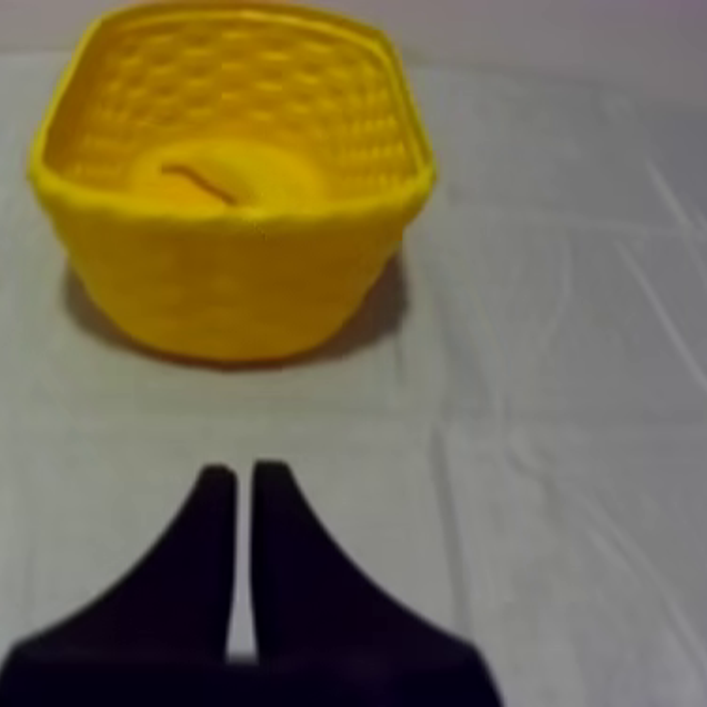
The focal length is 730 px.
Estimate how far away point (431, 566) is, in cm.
30.2
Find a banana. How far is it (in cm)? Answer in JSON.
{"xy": [213, 179], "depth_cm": 45.8}
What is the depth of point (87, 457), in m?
0.324
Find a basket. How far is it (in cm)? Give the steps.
Pixel: (232, 282)
Edge pixels: (31, 181), (435, 181)
Size in the image = 435 - 31 = 404 px
True size ≈ 17.0 cm
Distance from the camera = focal length · true size / size in the image = 730 · 17.0 / 404 = 30.7 cm
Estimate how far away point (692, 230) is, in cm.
48.1
